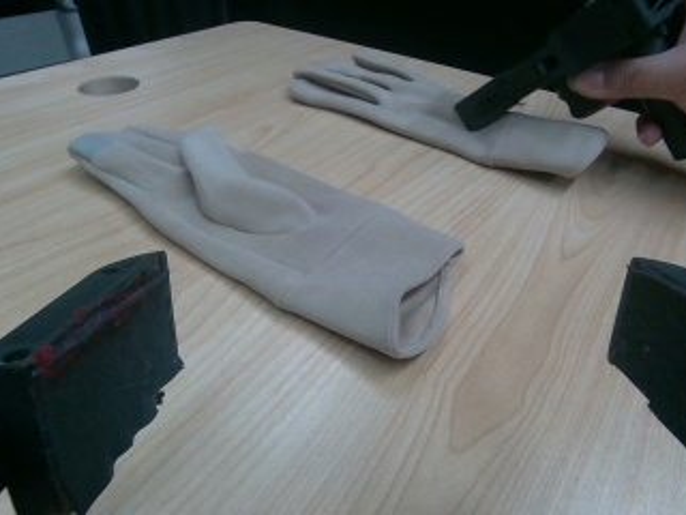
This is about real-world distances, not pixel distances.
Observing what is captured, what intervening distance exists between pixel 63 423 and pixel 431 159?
0.934ft

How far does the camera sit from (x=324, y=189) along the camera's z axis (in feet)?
0.86

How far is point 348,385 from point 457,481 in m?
0.05

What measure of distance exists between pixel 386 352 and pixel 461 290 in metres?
0.06

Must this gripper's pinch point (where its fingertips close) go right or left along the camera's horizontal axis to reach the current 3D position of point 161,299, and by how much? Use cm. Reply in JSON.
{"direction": "left", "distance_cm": 4.4}

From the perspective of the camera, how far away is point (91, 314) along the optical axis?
0.07 m

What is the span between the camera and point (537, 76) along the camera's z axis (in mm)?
270

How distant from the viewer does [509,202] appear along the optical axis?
27.4cm

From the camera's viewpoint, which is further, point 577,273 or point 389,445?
point 577,273

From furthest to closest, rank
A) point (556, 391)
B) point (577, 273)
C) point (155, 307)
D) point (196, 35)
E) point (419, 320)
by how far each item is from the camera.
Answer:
1. point (196, 35)
2. point (577, 273)
3. point (419, 320)
4. point (556, 391)
5. point (155, 307)

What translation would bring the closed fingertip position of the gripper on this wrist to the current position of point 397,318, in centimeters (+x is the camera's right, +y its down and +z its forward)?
(1.0, 1.6, 6.4)

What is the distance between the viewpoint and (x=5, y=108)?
0.36 metres

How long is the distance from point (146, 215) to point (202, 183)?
3.5 centimetres

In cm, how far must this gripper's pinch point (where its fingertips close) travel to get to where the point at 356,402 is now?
7.1

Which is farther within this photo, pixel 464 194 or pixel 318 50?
pixel 318 50

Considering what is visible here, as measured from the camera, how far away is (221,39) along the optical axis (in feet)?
1.73

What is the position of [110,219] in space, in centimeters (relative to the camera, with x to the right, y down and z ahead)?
(-12.5, -2.0, 25.1)

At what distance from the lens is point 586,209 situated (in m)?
0.27

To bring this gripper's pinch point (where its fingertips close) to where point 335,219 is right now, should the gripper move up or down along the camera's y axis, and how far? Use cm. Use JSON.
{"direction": "up", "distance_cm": 2.7}

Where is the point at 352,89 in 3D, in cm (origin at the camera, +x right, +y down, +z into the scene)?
(0.8, -13.8, 38.2)

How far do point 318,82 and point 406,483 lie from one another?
0.34 metres

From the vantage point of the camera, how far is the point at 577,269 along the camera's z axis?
0.23 metres

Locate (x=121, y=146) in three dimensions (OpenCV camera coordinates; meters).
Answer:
(-0.130, -0.065, 0.274)

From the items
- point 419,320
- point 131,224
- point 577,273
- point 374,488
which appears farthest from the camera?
point 131,224

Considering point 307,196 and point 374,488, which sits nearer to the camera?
point 374,488

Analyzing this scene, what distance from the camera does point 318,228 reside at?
0.24m

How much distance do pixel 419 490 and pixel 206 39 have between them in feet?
1.73
